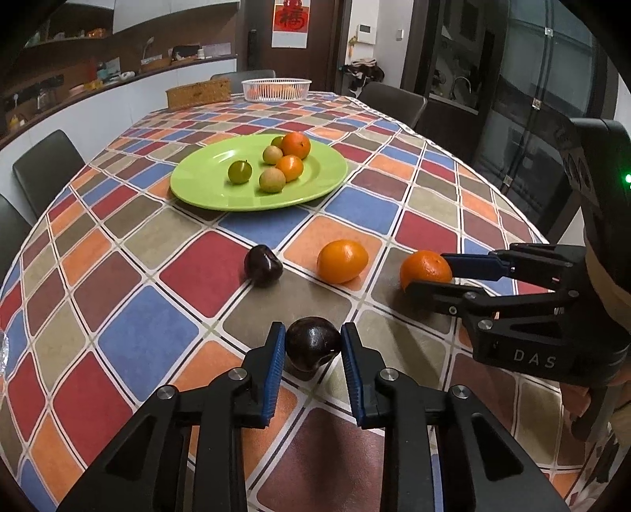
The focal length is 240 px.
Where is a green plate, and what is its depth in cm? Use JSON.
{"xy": [200, 182], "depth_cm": 25.5}
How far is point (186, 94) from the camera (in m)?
0.644
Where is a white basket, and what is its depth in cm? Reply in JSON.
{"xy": [259, 89], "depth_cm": 65.3}
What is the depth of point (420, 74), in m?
1.324
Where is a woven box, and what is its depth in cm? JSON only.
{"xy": [213, 91], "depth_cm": 68.0}
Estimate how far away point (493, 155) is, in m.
1.006
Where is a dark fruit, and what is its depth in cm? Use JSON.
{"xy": [312, 340], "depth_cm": 11.1}
